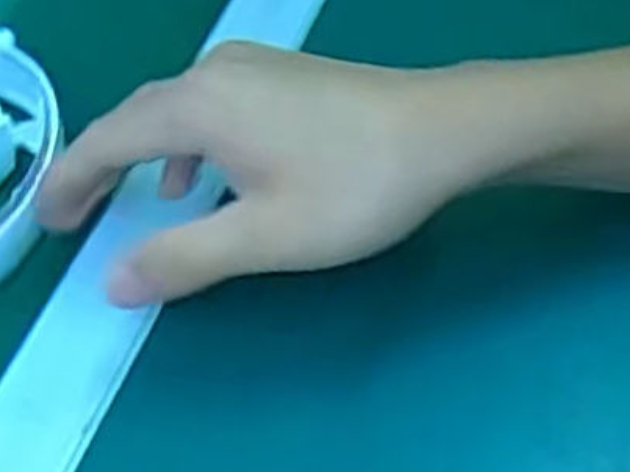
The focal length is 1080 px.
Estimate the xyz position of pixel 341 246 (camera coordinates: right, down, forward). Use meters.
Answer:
(0.009, 0.003, 0.351)

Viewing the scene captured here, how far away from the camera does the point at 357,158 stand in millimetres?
342

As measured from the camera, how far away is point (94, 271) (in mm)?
415

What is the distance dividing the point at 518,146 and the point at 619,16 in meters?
0.280

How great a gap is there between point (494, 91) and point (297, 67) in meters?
0.066

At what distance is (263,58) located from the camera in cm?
35.5

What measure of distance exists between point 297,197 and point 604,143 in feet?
0.347

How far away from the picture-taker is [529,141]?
0.352m

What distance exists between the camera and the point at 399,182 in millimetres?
345

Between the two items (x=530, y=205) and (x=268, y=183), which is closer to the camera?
(x=268, y=183)

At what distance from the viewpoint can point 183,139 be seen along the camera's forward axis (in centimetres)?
35.2

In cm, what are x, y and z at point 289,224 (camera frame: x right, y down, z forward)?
(-0.7, -0.4, 34.6)

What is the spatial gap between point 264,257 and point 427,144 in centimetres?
6.3

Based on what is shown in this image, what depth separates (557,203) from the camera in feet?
1.306

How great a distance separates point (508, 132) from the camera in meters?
0.347

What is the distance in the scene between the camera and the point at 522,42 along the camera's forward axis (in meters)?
0.622

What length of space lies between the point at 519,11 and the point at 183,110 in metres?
0.310

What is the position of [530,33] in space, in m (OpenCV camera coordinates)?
(0.126, -0.118, 0.614)

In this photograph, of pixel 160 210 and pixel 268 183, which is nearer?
pixel 268 183

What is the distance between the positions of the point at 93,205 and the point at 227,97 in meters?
0.102
